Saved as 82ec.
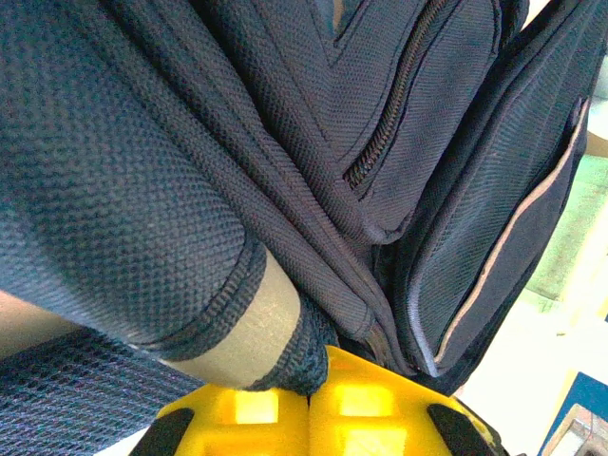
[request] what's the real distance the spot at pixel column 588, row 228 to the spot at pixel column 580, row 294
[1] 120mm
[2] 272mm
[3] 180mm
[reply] 1
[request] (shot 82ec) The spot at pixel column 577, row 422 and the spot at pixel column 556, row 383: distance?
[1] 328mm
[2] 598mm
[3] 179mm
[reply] 2
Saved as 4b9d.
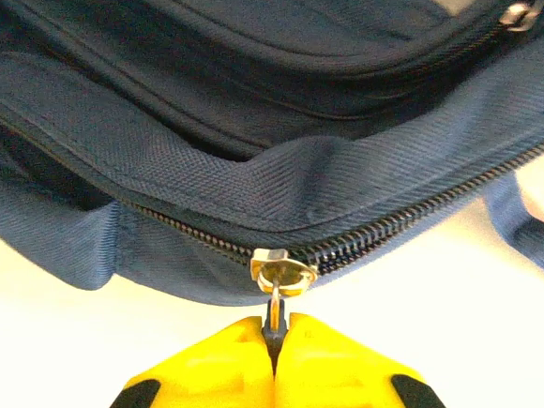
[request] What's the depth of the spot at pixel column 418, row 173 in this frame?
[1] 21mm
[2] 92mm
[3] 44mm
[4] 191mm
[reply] 2
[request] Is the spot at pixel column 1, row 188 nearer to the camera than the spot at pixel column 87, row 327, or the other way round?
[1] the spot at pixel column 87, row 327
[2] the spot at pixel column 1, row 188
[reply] 2
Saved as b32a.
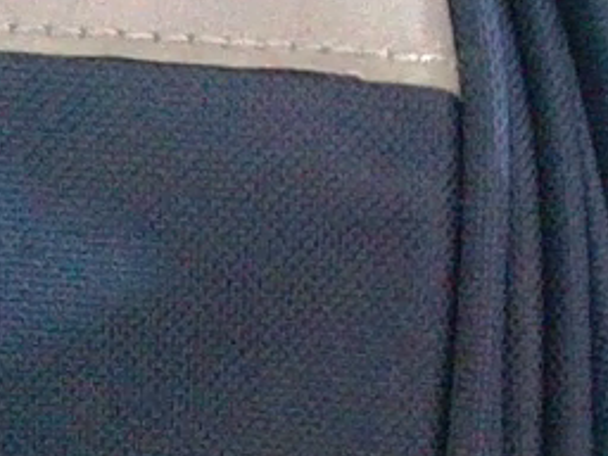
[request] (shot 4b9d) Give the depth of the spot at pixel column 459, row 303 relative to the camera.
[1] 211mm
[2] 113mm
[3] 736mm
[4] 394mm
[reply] 1
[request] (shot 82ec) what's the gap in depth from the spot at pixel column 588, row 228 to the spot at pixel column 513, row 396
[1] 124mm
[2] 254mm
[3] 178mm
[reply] 2
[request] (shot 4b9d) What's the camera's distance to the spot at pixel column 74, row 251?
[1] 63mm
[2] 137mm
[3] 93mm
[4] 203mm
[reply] 2
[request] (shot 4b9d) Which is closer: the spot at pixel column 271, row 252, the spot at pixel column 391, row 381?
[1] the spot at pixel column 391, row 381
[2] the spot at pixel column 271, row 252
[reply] 1
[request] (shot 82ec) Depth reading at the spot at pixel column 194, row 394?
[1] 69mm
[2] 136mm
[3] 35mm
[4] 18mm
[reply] 1
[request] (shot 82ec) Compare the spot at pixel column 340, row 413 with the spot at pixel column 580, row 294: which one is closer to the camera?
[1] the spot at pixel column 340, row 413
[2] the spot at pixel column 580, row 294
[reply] 1
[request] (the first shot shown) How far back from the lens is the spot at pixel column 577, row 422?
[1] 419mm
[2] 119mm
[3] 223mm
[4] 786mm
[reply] 3
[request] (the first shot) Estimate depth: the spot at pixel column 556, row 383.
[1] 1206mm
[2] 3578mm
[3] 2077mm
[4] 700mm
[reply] 4
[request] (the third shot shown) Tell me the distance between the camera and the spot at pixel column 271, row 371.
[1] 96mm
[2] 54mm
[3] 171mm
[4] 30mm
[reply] 1
